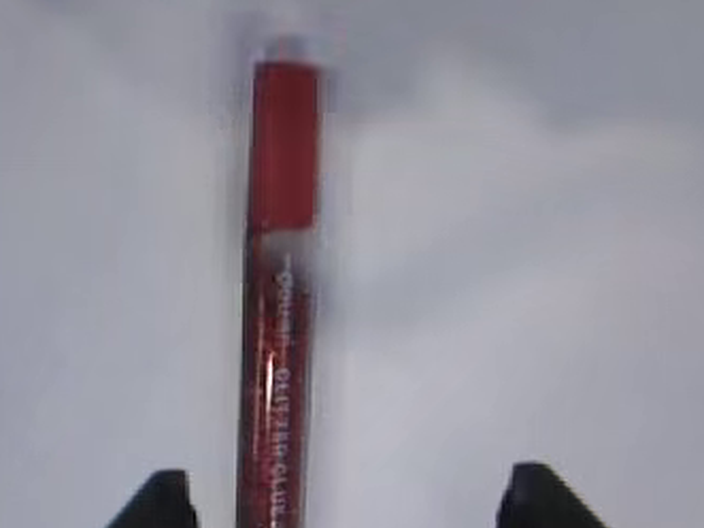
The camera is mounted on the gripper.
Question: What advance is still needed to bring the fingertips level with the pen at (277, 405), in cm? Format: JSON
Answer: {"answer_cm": 8.8}

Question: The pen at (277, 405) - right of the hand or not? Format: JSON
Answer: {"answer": false}

